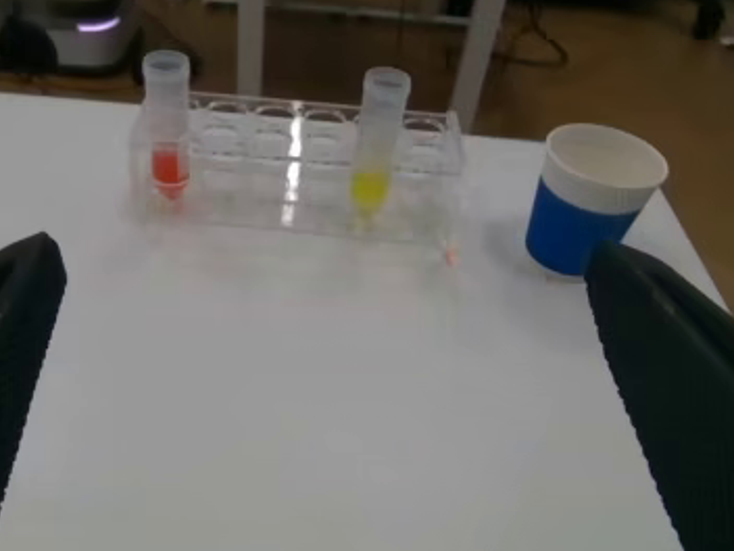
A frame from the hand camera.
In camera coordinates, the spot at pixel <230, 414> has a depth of 15.3 inches.
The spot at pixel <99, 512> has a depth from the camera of 13.0 inches.
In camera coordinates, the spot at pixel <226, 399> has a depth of 15.6 inches.
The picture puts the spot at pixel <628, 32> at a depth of 113.8 inches.
